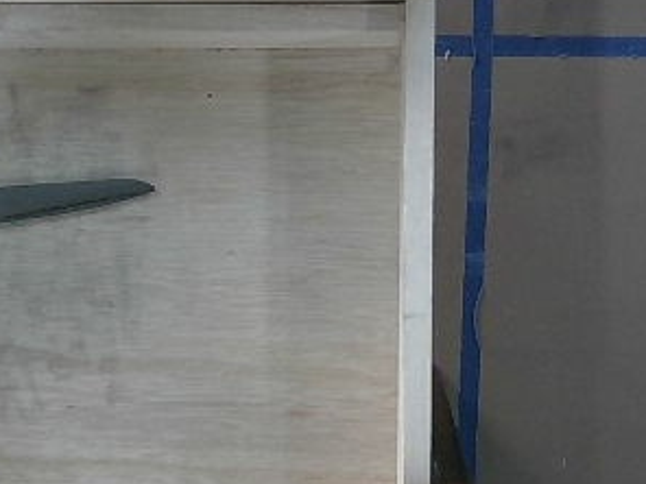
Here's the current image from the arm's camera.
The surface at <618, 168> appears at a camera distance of 49cm.
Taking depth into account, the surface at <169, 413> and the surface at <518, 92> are 23cm apart.
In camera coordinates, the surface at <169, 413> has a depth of 38cm.
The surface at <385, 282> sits 37cm from the camera.
